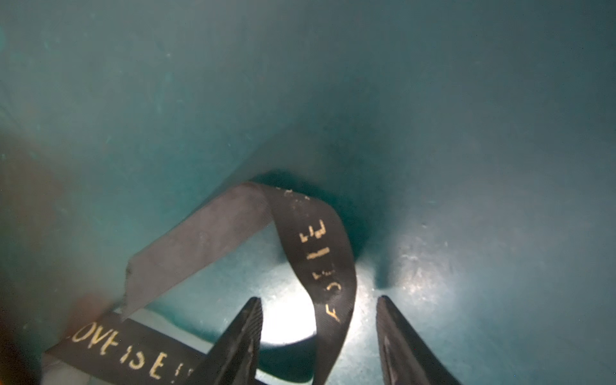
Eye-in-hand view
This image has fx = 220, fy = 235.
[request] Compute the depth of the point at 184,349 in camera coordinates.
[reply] 12.7 centimetres
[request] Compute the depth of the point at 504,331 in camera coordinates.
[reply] 10.3 centimetres
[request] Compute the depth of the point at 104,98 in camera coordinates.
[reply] 11.0 centimetres
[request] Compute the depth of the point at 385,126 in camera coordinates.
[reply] 9.3 centimetres
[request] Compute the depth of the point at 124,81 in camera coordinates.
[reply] 10.6 centimetres
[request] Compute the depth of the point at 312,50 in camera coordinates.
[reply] 9.2 centimetres
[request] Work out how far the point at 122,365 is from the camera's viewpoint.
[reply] 11.6 centimetres
